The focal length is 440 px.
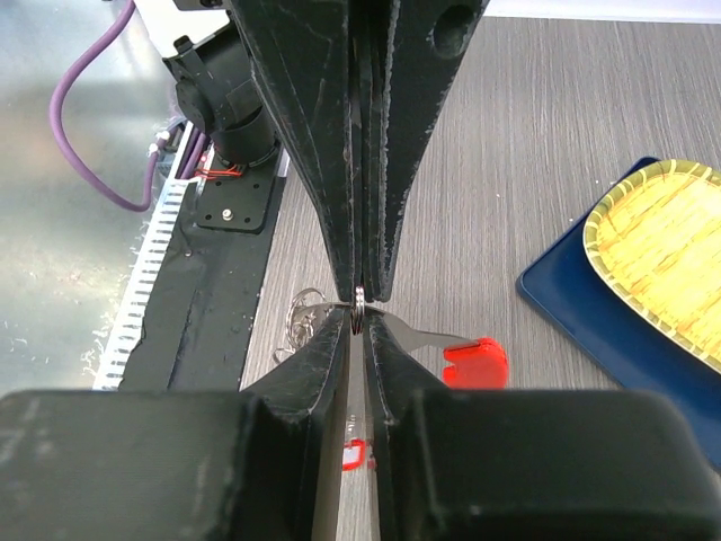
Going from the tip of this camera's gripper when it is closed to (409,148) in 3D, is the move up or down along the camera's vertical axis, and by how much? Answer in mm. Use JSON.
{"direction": "up", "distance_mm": 44}

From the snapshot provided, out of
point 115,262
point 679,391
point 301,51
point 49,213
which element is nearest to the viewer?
point 301,51

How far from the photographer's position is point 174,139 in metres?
0.485

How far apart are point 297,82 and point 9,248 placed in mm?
494

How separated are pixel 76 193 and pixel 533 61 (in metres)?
0.529

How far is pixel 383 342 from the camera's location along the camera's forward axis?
11.3 cm

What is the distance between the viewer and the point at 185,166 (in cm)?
47.1

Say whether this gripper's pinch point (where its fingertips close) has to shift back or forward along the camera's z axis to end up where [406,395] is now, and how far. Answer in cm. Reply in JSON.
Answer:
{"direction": "back", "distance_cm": 6.9}

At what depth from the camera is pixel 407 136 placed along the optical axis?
0.093 m

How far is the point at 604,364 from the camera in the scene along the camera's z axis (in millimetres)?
352

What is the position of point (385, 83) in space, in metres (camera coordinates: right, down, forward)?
(0.004, -0.035, 0.083)

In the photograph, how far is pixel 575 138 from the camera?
0.460 metres

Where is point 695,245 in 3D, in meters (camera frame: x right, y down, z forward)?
(0.301, -0.022, 0.394)

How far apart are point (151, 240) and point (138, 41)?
11.85 inches

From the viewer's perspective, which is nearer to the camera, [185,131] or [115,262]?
[115,262]

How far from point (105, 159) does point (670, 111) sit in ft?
2.018

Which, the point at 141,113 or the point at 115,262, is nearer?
the point at 115,262

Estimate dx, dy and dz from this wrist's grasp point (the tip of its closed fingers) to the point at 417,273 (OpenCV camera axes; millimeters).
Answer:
(53, -15, 256)

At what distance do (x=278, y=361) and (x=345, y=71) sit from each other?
0.326m

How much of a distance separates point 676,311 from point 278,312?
338 millimetres

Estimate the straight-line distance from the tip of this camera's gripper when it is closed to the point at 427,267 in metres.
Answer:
0.266

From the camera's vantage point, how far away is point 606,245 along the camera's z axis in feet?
1.253

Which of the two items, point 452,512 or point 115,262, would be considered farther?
point 115,262

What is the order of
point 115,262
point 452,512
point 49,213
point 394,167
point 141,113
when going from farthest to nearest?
1. point 141,113
2. point 49,213
3. point 115,262
4. point 394,167
5. point 452,512

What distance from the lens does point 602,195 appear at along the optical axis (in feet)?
1.350

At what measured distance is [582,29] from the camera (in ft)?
1.727

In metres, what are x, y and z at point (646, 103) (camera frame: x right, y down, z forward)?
(0.309, -0.182, 0.476)
